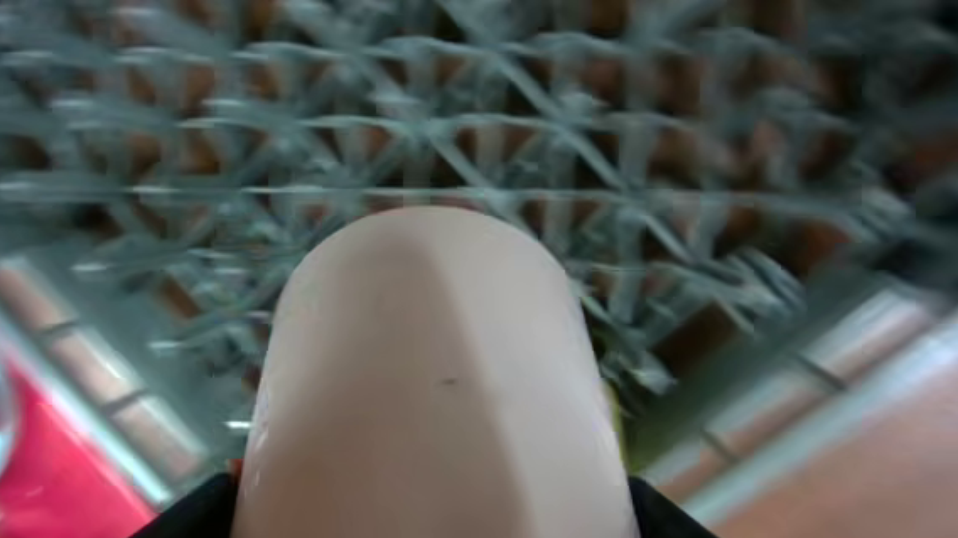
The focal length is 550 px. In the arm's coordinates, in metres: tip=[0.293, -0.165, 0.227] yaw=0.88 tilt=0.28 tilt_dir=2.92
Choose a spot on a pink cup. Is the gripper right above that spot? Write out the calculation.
Pink cup: pixel (439, 397)
Where the gripper would land: (477, 294)
Offset right in the image ≈ 0.004 m
Offset up in the image ≈ 0.024 m, after correcting for the viewing angle (in raw pixels, the point is below the landing spot)
Image right, in the arm's axes = (cos(yaw), sin(yaw)) = (cos(0.88), sin(0.88)) = (0.637, 0.771)
Image up, in the arm's axes = (-sin(yaw), cos(yaw)) = (-0.771, 0.637)
Move = offset right × image right + offset up × image up = 0.004 × (0.637, 0.771) + 0.024 × (-0.771, 0.637) = (-0.016, 0.018) m
Target = tip + move = (0.293, -0.165) + (-0.016, 0.018) = (0.277, -0.147) m
Distance to move = √((-0.016)² + 0.018²) = 0.024 m
Lined up (within 0.02 m)? 0.024 ≥ 0.02, so no
